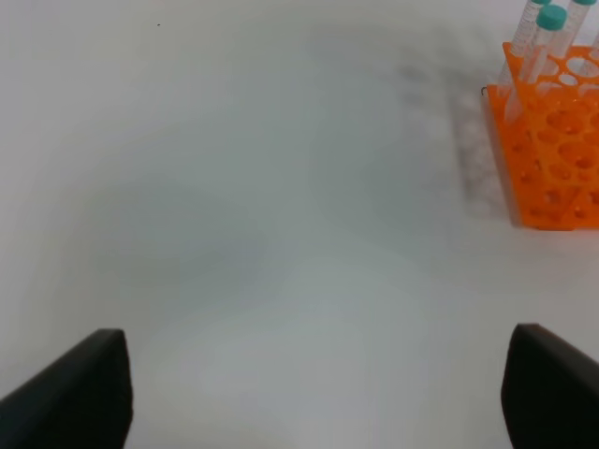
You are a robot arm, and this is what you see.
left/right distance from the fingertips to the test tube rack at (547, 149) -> 19.6 centimeters to the right
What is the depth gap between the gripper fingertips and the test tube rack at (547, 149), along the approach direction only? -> 34.9 centimeters
